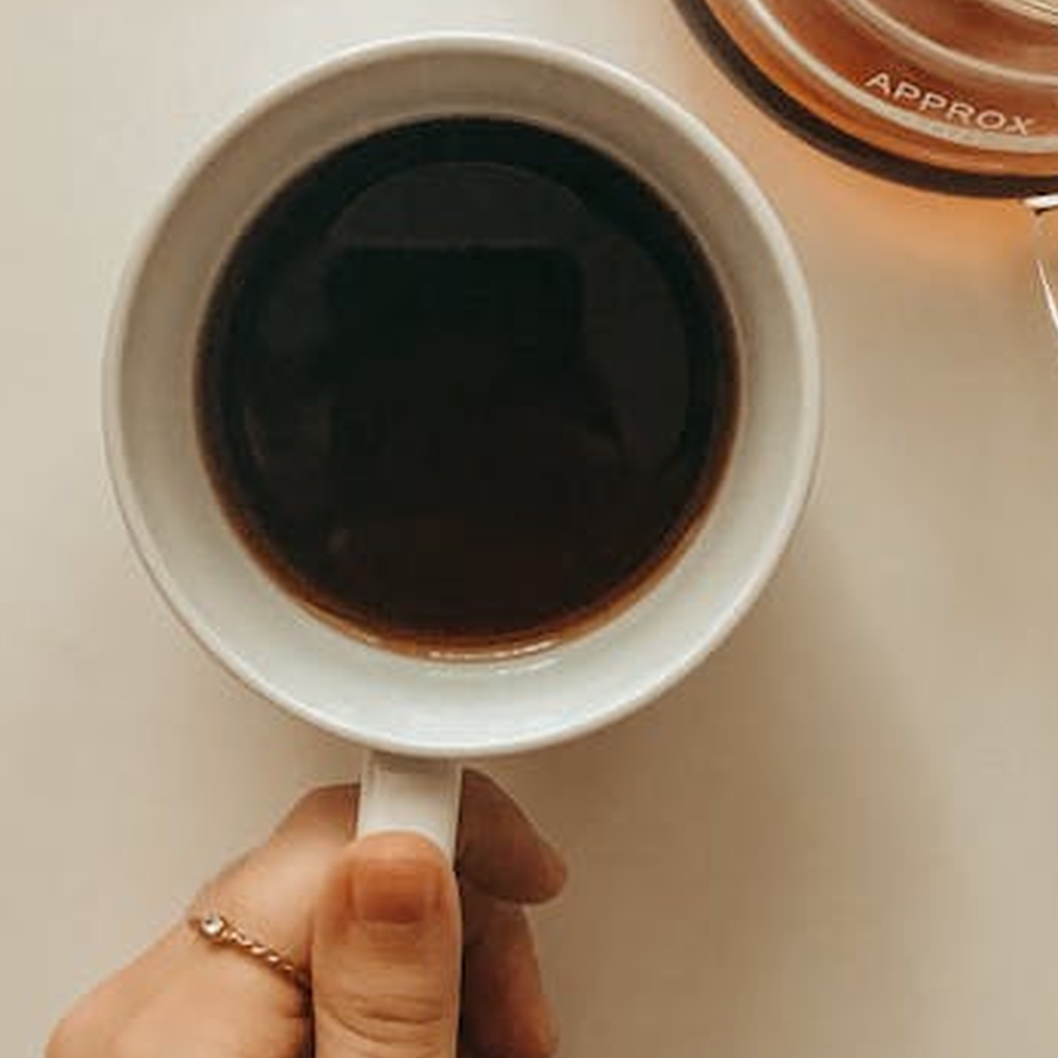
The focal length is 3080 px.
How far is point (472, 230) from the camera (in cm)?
39.7
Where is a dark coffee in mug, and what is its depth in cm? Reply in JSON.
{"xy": [466, 380], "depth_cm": 40.3}
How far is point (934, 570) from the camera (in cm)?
42.0
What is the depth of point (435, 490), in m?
0.404
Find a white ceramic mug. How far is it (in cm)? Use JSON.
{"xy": [417, 677], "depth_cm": 39.3}
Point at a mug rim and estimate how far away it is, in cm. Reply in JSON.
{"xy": [548, 649], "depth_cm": 39.4}
